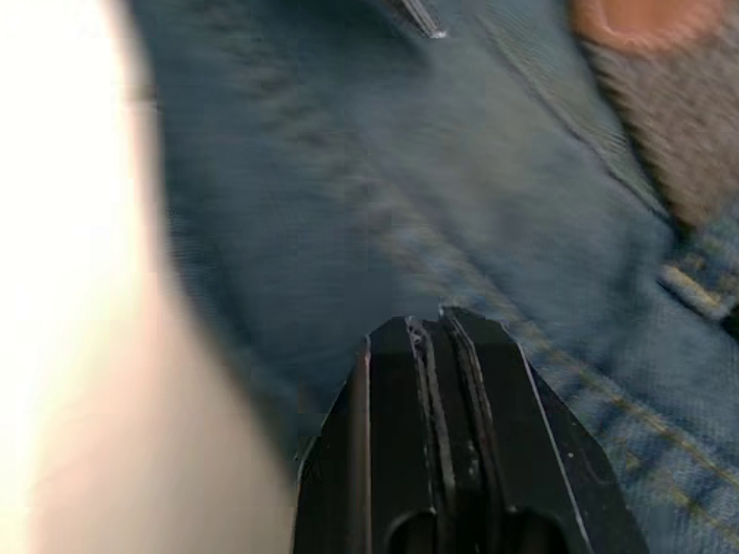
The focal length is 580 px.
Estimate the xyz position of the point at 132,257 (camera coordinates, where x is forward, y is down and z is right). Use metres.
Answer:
(0.142, -0.005, -0.058)

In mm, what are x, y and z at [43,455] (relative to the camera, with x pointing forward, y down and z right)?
(125, 39, -71)

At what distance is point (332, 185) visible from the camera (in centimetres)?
12.7

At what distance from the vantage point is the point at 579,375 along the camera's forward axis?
0.334 ft

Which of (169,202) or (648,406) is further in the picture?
(169,202)

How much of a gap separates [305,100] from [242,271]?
47 mm

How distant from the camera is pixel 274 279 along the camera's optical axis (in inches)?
4.66

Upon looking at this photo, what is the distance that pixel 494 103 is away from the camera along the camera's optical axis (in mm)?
138

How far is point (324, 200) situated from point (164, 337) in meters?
0.047

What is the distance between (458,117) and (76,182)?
10.3 centimetres

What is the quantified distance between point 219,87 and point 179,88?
1.2 centimetres

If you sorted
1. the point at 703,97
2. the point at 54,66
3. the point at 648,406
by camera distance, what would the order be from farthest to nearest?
the point at 54,66 > the point at 703,97 > the point at 648,406

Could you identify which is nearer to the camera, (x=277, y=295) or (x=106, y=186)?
(x=277, y=295)

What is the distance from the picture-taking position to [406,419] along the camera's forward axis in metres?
0.064

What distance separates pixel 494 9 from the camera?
5.88 inches

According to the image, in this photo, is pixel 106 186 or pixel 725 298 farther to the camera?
pixel 106 186

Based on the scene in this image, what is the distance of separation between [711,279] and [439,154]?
6.2 centimetres

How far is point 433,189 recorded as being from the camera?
12.7cm

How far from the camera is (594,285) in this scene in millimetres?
113

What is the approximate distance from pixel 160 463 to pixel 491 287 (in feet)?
0.253

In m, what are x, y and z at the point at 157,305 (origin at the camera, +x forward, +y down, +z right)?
(0.134, 0.007, -0.049)

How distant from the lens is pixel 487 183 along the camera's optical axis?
12.8 cm

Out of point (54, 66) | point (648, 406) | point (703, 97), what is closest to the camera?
point (648, 406)
